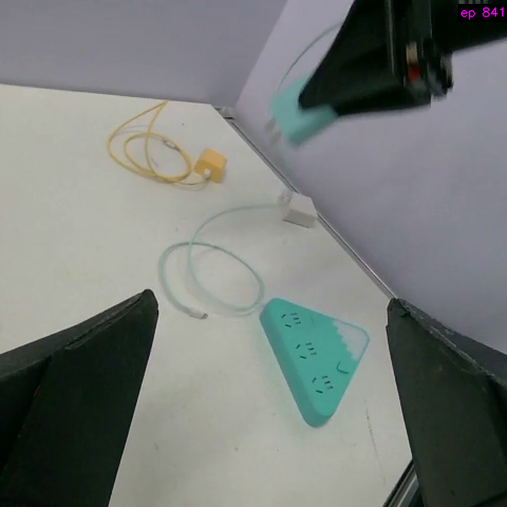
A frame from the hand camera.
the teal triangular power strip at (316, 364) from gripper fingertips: 333 mm.
